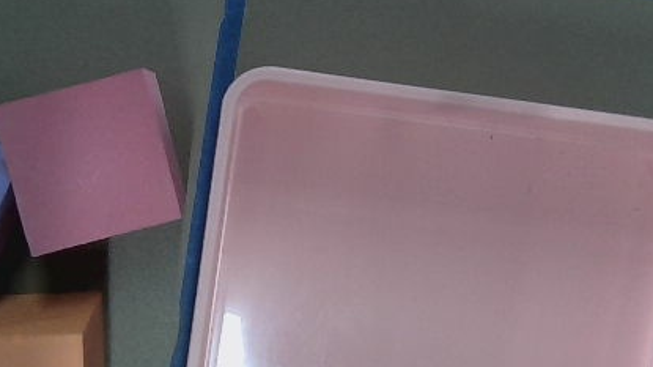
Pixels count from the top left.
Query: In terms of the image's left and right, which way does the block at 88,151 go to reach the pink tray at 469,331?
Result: right
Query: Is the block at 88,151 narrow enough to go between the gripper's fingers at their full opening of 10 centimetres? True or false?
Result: true
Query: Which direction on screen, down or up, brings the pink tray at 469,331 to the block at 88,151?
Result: up
